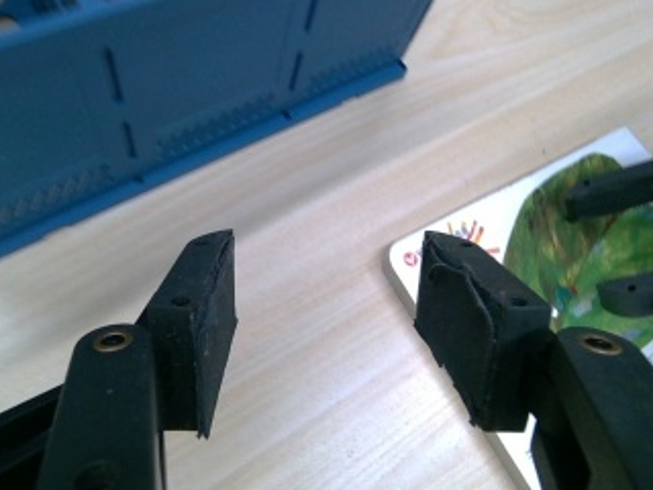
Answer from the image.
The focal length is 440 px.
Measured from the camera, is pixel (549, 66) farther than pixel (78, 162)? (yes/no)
Yes.
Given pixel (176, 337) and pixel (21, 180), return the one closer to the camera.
pixel (176, 337)
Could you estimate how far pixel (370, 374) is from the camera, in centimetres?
19.4
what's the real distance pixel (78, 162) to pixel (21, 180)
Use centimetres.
2.1
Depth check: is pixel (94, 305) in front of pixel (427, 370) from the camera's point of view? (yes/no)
Yes.
